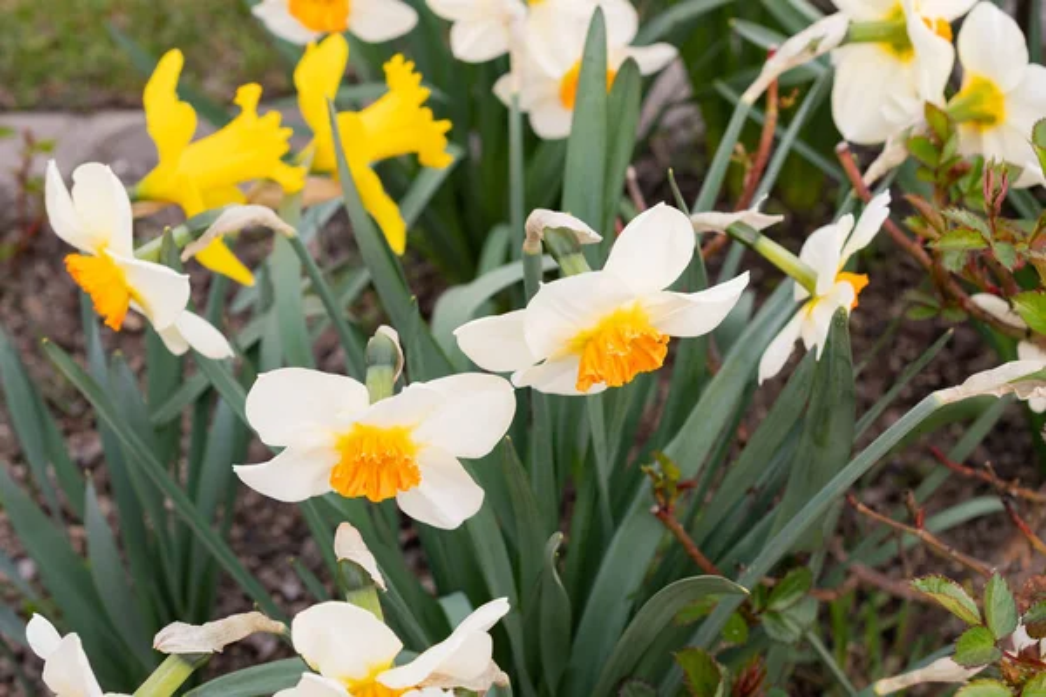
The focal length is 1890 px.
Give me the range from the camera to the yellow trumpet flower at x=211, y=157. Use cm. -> 61.9
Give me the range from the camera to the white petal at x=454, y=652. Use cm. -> 47.9
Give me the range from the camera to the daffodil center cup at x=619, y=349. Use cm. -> 50.9
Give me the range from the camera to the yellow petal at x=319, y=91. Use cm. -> 64.1
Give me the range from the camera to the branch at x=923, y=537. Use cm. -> 60.4
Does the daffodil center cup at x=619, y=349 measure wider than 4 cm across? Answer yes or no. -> No
